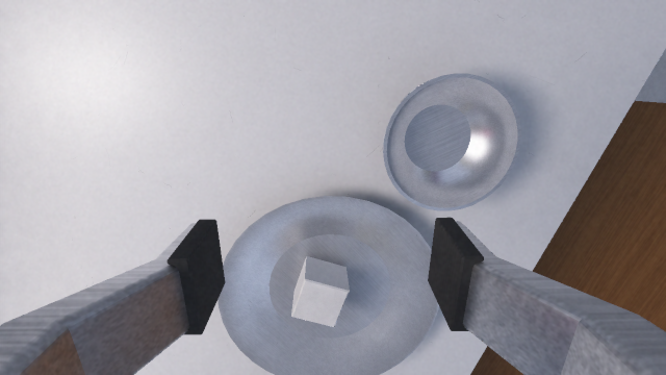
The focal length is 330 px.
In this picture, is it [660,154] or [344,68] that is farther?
[660,154]

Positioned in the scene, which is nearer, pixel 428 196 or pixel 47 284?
pixel 428 196

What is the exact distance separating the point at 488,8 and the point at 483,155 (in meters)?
0.122

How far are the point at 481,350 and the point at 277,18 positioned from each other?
0.410 metres

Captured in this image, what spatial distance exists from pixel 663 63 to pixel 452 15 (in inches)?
40.90

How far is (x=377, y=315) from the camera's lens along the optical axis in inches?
14.29

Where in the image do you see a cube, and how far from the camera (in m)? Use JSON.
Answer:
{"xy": [321, 292], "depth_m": 0.301}

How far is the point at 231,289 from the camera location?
329 mm

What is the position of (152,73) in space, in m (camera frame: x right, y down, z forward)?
(-0.152, -0.096, 0.282)

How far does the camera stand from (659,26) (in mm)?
285

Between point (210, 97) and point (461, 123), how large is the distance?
0.223 metres

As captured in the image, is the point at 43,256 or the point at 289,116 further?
the point at 43,256

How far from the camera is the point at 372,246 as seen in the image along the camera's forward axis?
1.102 feet

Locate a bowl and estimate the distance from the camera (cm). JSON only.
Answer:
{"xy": [452, 142], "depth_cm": 30.6}

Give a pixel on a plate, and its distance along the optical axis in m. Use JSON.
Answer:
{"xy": [373, 304], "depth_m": 0.359}

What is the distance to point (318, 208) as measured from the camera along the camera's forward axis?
0.307 m

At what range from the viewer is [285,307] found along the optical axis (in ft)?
1.167

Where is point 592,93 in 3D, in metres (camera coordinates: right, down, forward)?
(0.233, -0.085, 0.301)

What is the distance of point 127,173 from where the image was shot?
0.308 metres

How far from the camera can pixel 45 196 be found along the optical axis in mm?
312
